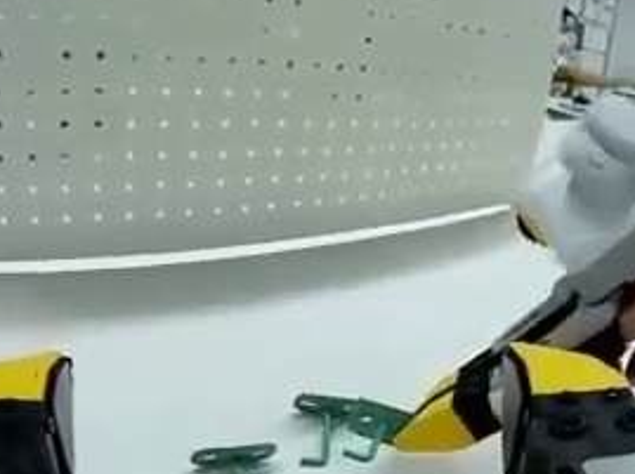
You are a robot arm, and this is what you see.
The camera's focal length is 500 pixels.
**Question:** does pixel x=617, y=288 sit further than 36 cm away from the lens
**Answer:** No

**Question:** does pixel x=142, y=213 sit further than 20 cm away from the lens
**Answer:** Yes

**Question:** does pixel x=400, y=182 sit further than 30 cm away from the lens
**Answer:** Yes

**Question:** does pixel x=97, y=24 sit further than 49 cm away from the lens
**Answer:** No

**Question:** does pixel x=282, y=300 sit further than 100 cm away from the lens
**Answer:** No

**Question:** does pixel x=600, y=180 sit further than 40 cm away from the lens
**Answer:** No

